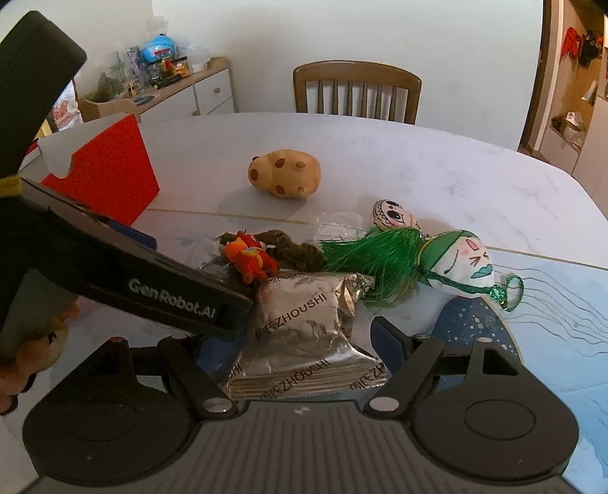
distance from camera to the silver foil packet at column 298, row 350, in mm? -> 145 mm
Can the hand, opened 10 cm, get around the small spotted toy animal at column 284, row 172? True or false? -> true
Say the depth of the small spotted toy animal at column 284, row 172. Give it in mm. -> 258 mm
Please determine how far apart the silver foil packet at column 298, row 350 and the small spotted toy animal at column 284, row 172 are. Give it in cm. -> 17.1 cm
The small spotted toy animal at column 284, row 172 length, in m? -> 0.072 m
